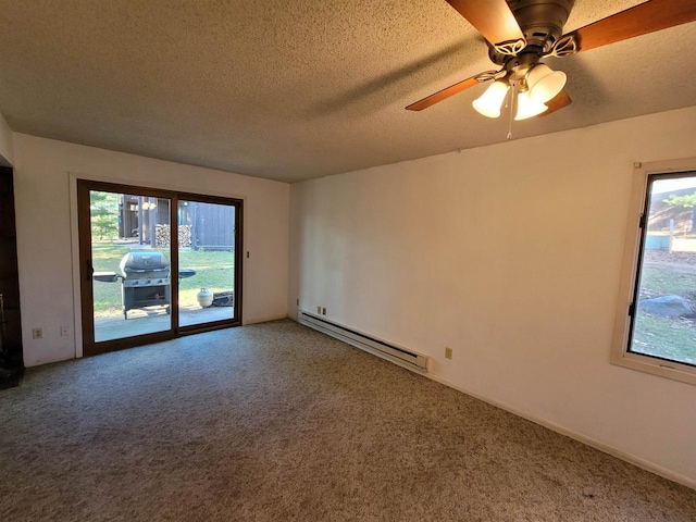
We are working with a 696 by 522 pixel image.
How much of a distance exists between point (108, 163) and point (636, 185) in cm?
491

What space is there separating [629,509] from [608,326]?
1072 millimetres

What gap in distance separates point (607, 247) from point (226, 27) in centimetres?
269

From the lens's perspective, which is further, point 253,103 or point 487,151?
point 487,151

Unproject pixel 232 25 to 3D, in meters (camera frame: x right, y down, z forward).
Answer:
(-0.51, -1.03, 1.28)

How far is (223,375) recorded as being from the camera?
118 inches

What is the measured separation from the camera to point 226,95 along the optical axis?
1904 mm

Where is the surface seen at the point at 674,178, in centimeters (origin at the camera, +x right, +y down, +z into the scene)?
(212, -53, 190)

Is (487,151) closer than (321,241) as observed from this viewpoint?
Yes

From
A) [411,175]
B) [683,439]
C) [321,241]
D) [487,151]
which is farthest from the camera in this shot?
[321,241]

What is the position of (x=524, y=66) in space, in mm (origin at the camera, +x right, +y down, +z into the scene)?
(700, -769, 1159)

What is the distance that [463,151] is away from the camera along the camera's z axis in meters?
2.83

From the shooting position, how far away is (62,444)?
6.47ft

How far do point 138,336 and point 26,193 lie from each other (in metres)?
1.90

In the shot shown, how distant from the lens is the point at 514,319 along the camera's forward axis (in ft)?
8.32

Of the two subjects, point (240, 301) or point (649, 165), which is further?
point (240, 301)

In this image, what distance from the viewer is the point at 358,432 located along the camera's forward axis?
7.25ft

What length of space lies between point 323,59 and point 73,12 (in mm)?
1062

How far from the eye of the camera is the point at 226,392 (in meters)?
2.69

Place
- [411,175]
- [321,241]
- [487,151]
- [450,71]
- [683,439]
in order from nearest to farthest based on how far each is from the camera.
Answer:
[450,71], [683,439], [487,151], [411,175], [321,241]

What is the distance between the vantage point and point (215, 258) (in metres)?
4.39

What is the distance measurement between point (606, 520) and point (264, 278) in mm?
4443

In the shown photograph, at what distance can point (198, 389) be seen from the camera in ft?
8.88
